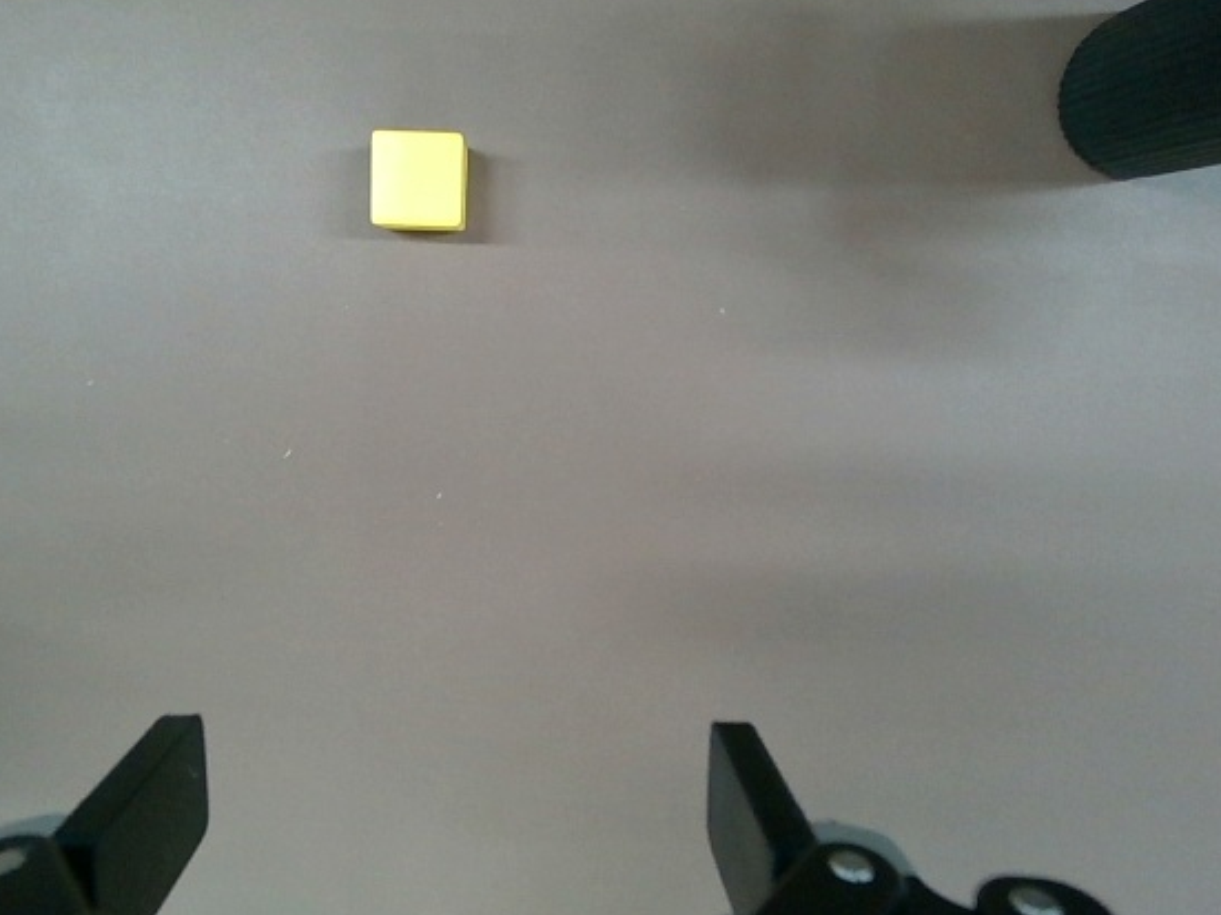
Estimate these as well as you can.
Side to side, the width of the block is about 0.05 m.
